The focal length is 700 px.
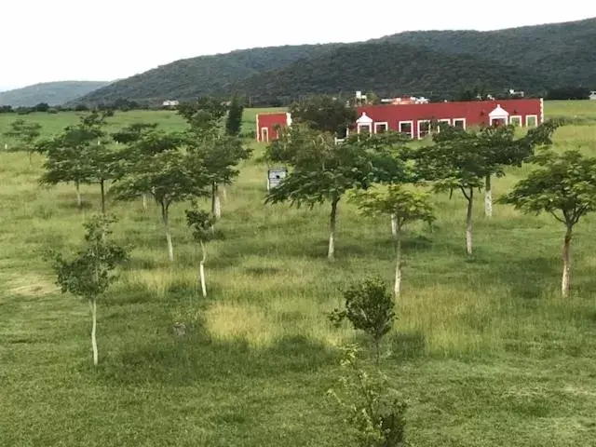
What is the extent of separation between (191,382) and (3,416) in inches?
114

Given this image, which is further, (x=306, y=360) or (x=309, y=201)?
(x=309, y=201)

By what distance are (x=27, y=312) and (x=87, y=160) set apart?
45.1 ft

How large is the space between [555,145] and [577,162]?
2716 centimetres

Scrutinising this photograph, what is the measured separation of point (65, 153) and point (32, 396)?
68.5 ft

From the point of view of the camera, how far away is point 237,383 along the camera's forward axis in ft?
37.9

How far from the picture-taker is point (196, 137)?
33812 mm

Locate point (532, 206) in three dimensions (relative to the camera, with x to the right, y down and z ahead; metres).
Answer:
(5.52, -0.41, 16.44)

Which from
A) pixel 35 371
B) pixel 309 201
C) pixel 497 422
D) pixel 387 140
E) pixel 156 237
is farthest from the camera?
pixel 387 140

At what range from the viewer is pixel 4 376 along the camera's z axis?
39.6 ft

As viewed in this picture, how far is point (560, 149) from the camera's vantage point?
135 feet

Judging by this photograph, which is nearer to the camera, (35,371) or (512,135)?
(35,371)

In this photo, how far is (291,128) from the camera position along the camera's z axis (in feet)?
99.6

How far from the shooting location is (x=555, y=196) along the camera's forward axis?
51.9ft

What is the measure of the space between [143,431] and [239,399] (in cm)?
165

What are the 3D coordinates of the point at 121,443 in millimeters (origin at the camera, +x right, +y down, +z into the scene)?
(-2410, 3007, 9523)

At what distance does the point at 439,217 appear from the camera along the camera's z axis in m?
27.5

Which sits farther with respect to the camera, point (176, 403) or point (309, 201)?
point (309, 201)

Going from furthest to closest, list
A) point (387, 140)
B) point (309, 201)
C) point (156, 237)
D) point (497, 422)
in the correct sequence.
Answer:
point (387, 140) → point (156, 237) → point (309, 201) → point (497, 422)

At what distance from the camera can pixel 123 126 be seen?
73.1 meters

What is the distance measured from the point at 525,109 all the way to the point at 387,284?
45.4 metres

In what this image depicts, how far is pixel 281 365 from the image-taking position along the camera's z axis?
12305 mm

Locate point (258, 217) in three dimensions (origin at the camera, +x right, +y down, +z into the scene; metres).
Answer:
(-1.62, -0.25, 28.55)
